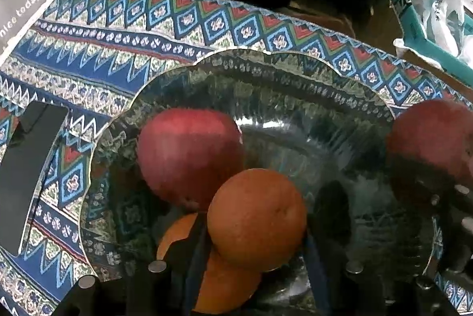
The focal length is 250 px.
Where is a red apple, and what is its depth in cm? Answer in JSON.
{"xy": [189, 156], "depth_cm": 13.3}
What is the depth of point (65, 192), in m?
0.172
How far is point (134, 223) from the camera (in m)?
0.172
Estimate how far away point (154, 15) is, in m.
0.231
